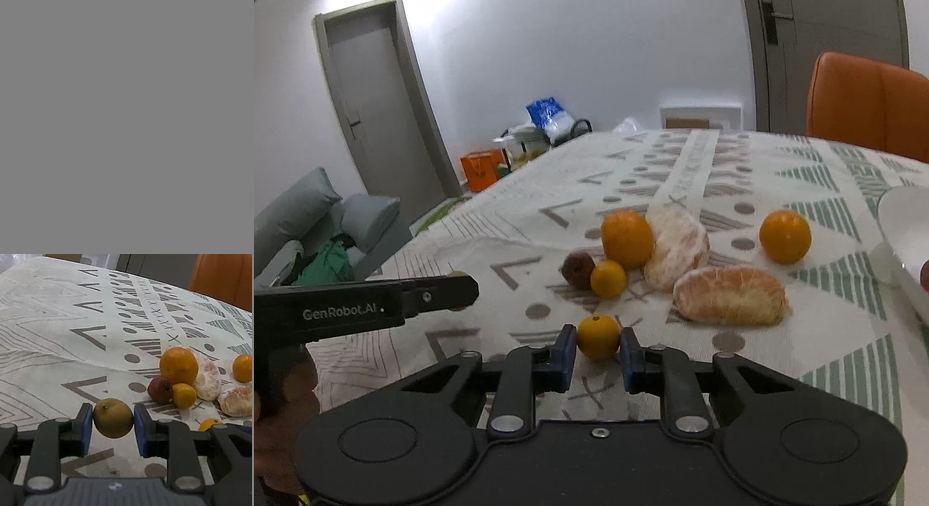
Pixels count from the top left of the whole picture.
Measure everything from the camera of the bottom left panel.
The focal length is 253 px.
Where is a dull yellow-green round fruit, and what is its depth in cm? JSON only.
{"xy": [113, 418], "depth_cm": 13.4}
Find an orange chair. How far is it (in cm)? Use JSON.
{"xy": [239, 276], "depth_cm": 83.3}
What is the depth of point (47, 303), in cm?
34.2
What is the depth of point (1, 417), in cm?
17.3
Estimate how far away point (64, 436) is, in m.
0.096
